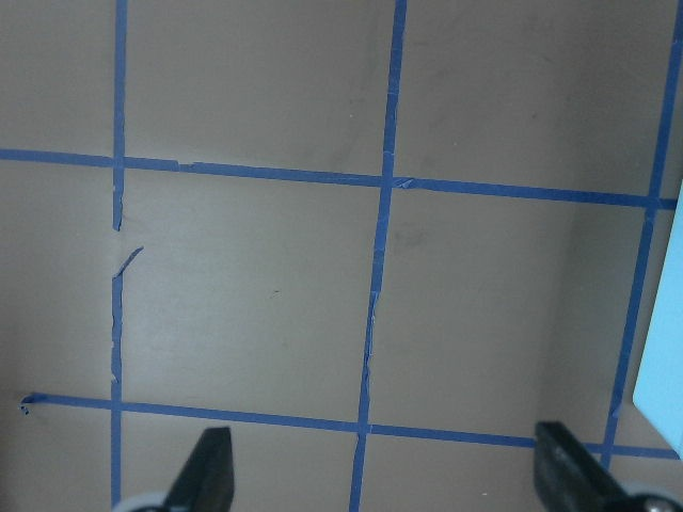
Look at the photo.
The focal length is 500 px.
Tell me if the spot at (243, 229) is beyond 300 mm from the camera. Yes
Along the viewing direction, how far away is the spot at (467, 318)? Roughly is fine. Approx. 466 mm
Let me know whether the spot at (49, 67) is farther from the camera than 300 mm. Yes
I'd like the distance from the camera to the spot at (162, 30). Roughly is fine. Approx. 435 mm
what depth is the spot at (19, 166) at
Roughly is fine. Approx. 460 mm
